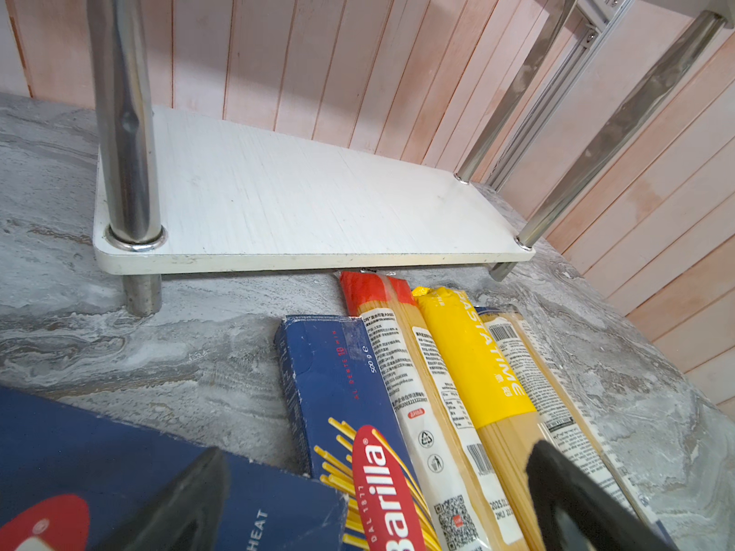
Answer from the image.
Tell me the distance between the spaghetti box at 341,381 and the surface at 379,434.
approx. 0.041 m
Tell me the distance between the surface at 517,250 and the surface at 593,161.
approx. 0.131 m
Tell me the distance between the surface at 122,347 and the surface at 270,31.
approx. 0.423 m
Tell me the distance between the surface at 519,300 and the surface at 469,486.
approx. 0.336 m
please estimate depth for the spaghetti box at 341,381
approx. 0.214 m
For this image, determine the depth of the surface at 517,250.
approx. 0.430 m
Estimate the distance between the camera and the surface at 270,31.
approx. 0.437 m
